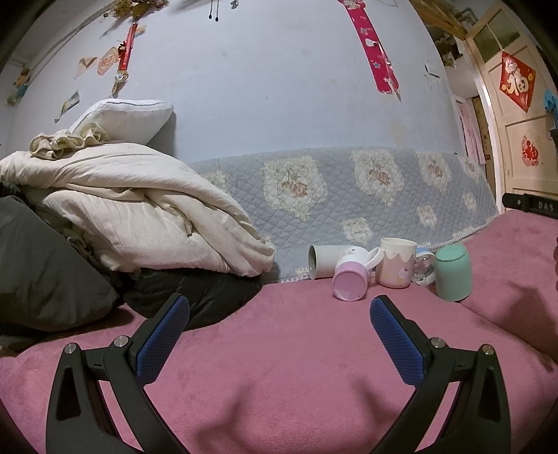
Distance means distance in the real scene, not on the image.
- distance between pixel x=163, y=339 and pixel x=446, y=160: 103 cm
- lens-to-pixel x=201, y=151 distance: 69 cm
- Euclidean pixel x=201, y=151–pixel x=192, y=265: 53 cm
